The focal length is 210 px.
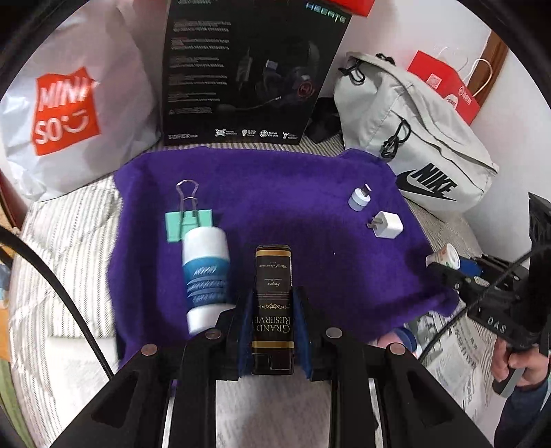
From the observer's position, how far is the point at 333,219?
0.238 m

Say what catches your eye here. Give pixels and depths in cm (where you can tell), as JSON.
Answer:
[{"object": "square white charger", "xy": [387, 224], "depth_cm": 22.3}, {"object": "green binder clip", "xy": [188, 221], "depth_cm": 17.5}, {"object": "Miniso bag", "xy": [68, 111]}, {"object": "purple towel", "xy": [293, 179], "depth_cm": 24.8}, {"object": "grey Nike bag", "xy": [413, 144], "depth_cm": 23.6}, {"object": "round white plug", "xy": [359, 197], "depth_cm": 24.0}]

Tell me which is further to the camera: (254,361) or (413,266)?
(413,266)

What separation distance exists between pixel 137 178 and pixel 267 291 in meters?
0.162

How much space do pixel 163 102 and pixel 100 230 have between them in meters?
0.165

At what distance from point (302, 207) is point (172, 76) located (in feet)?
0.726

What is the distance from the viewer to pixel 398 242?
249 millimetres

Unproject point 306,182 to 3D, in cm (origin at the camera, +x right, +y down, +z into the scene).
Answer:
(4.3, -7.0, 25.4)

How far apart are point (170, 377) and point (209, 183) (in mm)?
193

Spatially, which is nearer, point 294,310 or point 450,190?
point 294,310

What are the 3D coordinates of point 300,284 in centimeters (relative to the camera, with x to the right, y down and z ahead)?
(2.6, 4.0, 18.6)

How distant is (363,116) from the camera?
10.09 inches

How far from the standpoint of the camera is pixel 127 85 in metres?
0.128

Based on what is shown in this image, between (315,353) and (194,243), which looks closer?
(315,353)

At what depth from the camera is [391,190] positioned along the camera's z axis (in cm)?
26.5

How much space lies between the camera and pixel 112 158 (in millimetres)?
185

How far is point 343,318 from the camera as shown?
178 millimetres

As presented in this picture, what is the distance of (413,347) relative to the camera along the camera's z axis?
0.152 m
